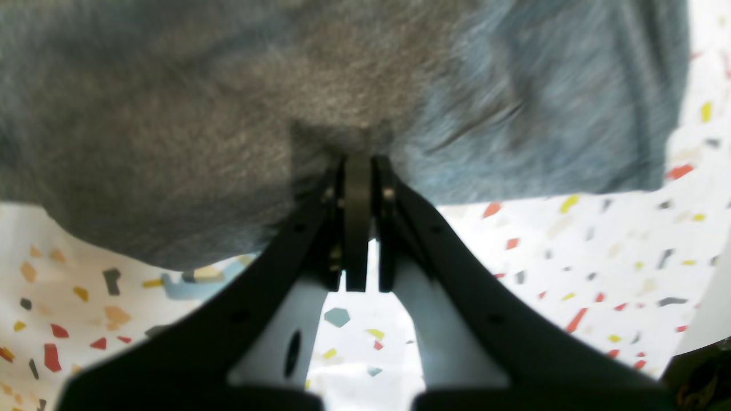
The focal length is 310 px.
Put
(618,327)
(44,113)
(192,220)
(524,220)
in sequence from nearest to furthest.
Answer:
1. (44,113)
2. (192,220)
3. (524,220)
4. (618,327)

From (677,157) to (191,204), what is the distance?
0.244m

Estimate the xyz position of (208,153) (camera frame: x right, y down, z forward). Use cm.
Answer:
(-6.3, -2.1, 12.5)

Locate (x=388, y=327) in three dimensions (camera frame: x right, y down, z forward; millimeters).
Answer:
(13, 71, 182)

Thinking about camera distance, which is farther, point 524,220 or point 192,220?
point 524,220

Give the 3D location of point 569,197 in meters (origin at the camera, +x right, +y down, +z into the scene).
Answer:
(0.109, -0.005, 0.166)

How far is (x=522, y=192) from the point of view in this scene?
0.517 feet

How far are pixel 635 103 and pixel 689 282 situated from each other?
5.77 inches

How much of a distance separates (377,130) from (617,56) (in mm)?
109

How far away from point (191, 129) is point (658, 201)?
241 millimetres

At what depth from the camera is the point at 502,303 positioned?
61 mm

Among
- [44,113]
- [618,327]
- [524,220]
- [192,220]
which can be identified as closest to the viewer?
[44,113]

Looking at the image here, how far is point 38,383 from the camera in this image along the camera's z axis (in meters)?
0.157

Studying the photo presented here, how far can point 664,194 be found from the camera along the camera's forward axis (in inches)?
6.87

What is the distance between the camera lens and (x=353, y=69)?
0.123 m

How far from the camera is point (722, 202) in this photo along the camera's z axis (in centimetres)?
18.2

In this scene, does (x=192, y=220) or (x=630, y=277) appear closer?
(x=192, y=220)

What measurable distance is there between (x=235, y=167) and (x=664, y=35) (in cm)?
19.5

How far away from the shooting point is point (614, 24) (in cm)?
13.0

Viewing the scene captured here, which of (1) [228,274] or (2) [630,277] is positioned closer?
(1) [228,274]

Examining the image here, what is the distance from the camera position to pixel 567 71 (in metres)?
0.133

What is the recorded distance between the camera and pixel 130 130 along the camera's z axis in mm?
115

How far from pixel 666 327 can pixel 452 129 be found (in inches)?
8.80
